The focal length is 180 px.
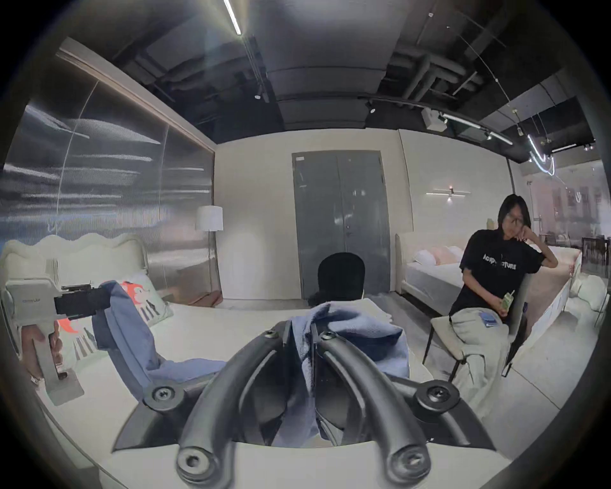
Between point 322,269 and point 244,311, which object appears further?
point 322,269

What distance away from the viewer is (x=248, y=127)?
8.853ft

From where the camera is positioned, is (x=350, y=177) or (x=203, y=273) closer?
(x=203, y=273)

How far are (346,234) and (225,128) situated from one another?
2.970 m

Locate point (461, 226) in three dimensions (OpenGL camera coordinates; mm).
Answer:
(2884, 347, -2505)

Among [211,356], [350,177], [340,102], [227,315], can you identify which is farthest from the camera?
[350,177]

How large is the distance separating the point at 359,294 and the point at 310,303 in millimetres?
473

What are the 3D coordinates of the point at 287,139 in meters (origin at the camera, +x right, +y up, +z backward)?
(-0.303, 1.751, -2.663)

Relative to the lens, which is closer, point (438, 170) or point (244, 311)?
point (244, 311)

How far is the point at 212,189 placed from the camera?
9.115 feet

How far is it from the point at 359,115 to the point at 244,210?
93.25 inches

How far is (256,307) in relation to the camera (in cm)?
258.8

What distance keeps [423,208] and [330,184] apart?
1624mm

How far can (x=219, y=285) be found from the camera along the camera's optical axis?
280.4cm

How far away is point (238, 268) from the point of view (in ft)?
9.226

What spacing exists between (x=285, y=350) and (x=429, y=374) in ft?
2.307

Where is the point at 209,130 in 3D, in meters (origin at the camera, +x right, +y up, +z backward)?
(-1.896, 2.270, -2.776)

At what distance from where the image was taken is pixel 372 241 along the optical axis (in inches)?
106.50

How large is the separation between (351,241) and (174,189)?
8.576ft

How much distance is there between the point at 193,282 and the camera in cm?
213.1

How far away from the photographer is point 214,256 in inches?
107.44

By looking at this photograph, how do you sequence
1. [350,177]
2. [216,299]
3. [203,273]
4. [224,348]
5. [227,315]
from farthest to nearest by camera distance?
[350,177]
[203,273]
[216,299]
[227,315]
[224,348]

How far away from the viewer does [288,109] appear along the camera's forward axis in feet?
6.817
